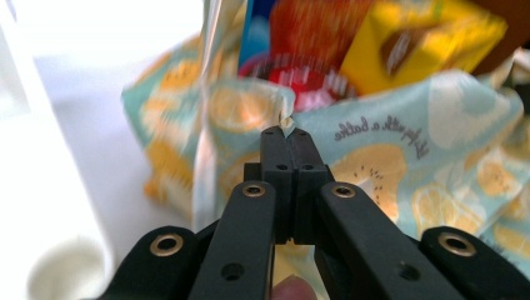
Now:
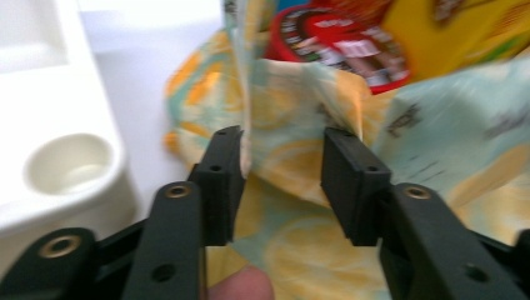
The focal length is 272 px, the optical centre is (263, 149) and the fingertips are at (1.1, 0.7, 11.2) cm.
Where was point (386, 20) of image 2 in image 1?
[343, 64]
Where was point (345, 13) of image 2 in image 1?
[304, 58]
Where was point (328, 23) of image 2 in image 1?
[288, 74]
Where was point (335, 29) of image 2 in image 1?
[295, 82]
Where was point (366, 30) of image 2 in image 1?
[324, 78]
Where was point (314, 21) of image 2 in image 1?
[277, 74]
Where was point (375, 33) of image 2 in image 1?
[332, 80]
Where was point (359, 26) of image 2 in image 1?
[317, 75]
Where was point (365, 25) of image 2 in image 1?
[323, 72]
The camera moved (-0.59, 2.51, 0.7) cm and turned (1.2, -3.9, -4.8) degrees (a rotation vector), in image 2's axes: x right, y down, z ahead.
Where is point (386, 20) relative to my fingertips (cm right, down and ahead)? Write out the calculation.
Match in image 1: (343, 64)
Lens distortion: small
Without the rotation = (343, 64) rotated by (-1.2, 3.9, 4.8) degrees = (370, 76)
Shift in y = 76 - 20 = 56 px
Pixels from centre = 76 - 149 = -73 px
Depth = (focal length * move down - pixels from centre * move ahead) / shift = (272 * 2.51 - (-73) * 0.7) / 56 = (682.72 - (-51.1)) / 56 = 733.82 / 56 = 13.1 cm
Right of the camera = (x - centre x) * depth / focal length = (386 - 263) * 13.1 / 272 = 5.9 cm
Down from the camera = (y - centre y) * depth / focal length = (20 - 149) * 13.1 / 272 = -6.2 cm
Offset = (right, down, depth) - fingertips = (5.9, -6.2, 13.1) - (1.1, 0.7, 11.2) = (4.8, -6.9, 1.9) cm
Would closing now pinch that exact spot? no
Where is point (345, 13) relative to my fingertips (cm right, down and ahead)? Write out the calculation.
Match in image 1: (304, 58)
Lens distortion: small
Without the rotation = (304, 58) rotated by (-1.2, 3.9, 4.8) degrees = (330, 68)
Shift in y = 68 - 13 = 55 px
Pixels from centre = 68 - 149 = -81 px
Depth = (focal length * move down - pixels from centre * move ahead) / shift = (272 * 2.51 - (-81) * 0.7) / 55 = (682.72 - (-56.7)) / 55 = 739.42 / 55 = 13.4 cm
Right of the camera = (x - centre x) * depth / focal length = (345 - 263) * 13.4 / 272 = 4.0 cm
Down from the camera = (y - centre y) * depth / focal length = (13 - 149) * 13.4 / 272 = -6.7 cm
Offset = (right, down, depth) - fingertips = (4.0, -6.7, 13.4) - (1.1, 0.7, 11.2) = (2.9, -7.4, 2.2) cm
Would closing now pinch that exact spot? no
